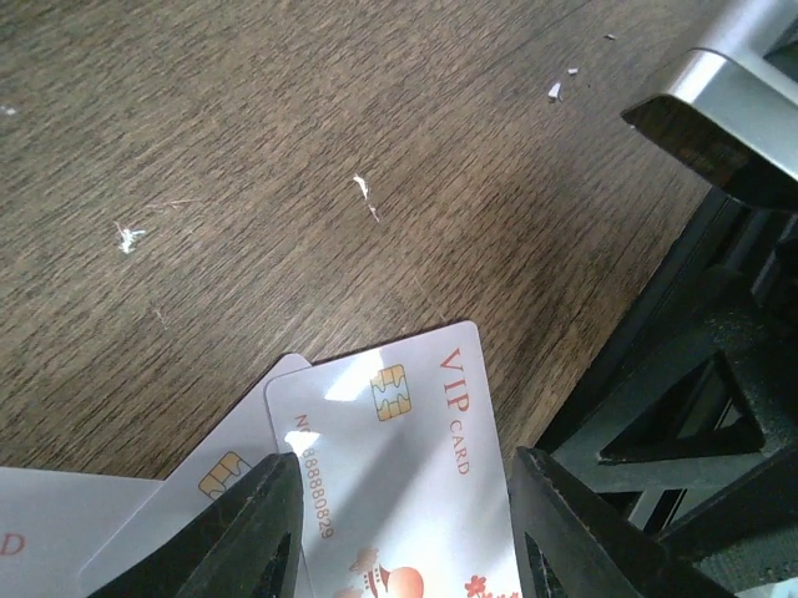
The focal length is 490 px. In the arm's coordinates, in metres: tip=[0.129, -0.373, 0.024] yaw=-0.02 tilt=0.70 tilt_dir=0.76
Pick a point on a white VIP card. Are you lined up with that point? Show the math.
White VIP card: pixel (389, 426)
Going straight down, the gripper lands at: (370, 461)
Offset right in the image: about 0.006 m
Offset up in the image: about 0.007 m
Image right, in the arm's axes = (cos(yaw), sin(yaw)) = (cos(-0.02), sin(-0.02)) = (1.000, -0.020)
Image up, in the arm's axes = (-sin(yaw), cos(yaw)) = (0.020, 1.000)
Move = offset right * image right + offset up * image up = 0.006 * (1.000, -0.020) + 0.007 * (0.020, 1.000) = (0.006, 0.007) m
New position = tip + move = (0.129, -0.373) + (0.006, 0.007) = (0.135, -0.366) m
Length of the move = sqrt(0.006^2 + 0.007^2) = 0.009 m
Lined up (within 0.02 m)? 0.009 < 0.02, so yes
